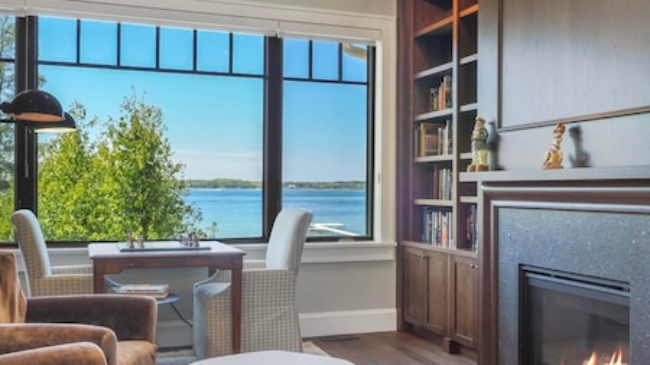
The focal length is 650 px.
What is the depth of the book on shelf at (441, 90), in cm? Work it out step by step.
Edges: (443, 75), (443, 110)
Real size ≈ 25.2 cm
Size in pixels = 110 - 75 = 35 px
Distance = focal length * real size / size in pixels = 650 * 25.2 / 35 = 468.0 cm
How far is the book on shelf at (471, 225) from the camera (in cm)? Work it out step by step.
Edges: (471, 204), (472, 250)
Real size ≈ 30.6 cm
Size in pixels = sqrt((472 - 471)^2 + (250 - 204)^2) = 46 px
Distance = focal length * real size / size in pixels = 650 * 30.6 / 46 = 432.4 cm
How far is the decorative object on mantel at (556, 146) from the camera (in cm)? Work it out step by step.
Edges: (557, 123), (553, 169)
Real size ≈ 21.5 cm
Size in pixels = sqrt((557 - 553)^2 + (169 - 123)^2) = 46 px
Distance = focal length * real size / size in pixels = 650 * 21.5 / 46 = 303.8 cm
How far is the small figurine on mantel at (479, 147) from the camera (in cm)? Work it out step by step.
Edges: (482, 116), (476, 171)
Real size ≈ 30.7 cm
Size in pixels = sqrt((482 - 476)^2 + (171 - 116)^2) = 55 px
Distance = focal length * real size / size in pixels = 650 * 30.7 / 55 = 362.8 cm
